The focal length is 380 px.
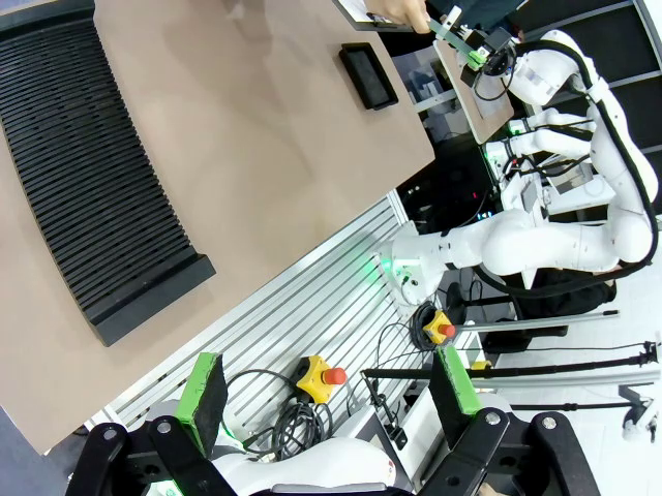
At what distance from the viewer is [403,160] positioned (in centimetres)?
97.4

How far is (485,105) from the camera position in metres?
2.030

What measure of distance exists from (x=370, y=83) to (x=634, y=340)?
11.472 feet

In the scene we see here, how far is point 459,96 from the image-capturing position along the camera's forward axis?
174.7cm

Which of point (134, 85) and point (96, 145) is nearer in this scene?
point (96, 145)

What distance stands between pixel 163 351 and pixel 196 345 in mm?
191

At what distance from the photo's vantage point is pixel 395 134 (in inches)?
38.05

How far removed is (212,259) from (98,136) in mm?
245

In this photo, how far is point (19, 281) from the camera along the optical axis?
0.330 m

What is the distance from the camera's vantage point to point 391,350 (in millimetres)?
1045

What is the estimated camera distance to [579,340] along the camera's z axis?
3.083 m

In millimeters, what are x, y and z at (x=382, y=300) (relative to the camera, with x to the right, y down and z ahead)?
(146, 131, 1046)

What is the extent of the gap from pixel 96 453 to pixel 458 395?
110 mm

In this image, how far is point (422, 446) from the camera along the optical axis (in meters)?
1.011

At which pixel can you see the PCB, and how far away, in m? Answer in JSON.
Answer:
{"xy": [447, 31], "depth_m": 0.582}

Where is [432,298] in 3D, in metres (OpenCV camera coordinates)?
(0.344, 0.150, 1.225)

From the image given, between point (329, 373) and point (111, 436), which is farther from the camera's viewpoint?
point (329, 373)
